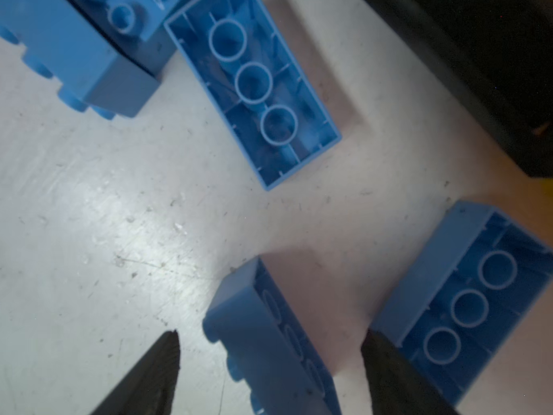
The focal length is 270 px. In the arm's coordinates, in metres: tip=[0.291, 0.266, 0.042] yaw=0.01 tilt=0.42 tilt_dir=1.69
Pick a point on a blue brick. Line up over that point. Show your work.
Blue brick: pixel (273, 357)
Going straight down, the gripper lands at: (265, 346)
Offset right in the picture ≈ 0.002 m
Offset up in the picture ≈ -0.004 m
Picture right, in the arm's axes = (cos(yaw), sin(yaw)) = (cos(0.01), sin(0.01)) = (1.000, 0.010)
Picture up, in the arm's axes = (-sin(yaw), cos(yaw)) = (-0.010, 1.000)
Move = offset right × picture right + offset up × picture up = 0.002 × (1.000, 0.010) + (-0.004) × (-0.010, 1.000) = (0.002, -0.004) m
New position = tip + move = (0.291, 0.266) + (0.002, -0.004) = (0.293, 0.262) m
Length of the move = √(0.002² + (-0.004)²) = 0.004 m
Lined up already (within 0.02 m)? 0.004 < 0.02, so yes
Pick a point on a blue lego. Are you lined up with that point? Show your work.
Blue lego: pixel (225, 33)
Going straight down, the gripper lands at: (265, 346)
Offset right in the picture ≈ -0.014 m
Offset up in the picture ≈ 0.102 m
Picture right, in the arm's axes = (cos(yaw), sin(yaw)) = (cos(0.01), sin(0.01)) = (1.000, 0.010)
Picture up, in the arm's axes = (-sin(yaw), cos(yaw)) = (-0.010, 1.000)
Move = offset right × picture right + offset up × picture up = -0.014 × (1.000, 0.010) + 0.102 × (-0.010, 1.000) = (-0.015, 0.102) m
New position = tip + move = (0.291, 0.266) + (-0.015, 0.102) = (0.276, 0.368) m
Length of the move = √((-0.015)² + 0.102²) = 0.103 m
Lined up (within 0.02 m)? 0.103 ≥ 0.02, so no
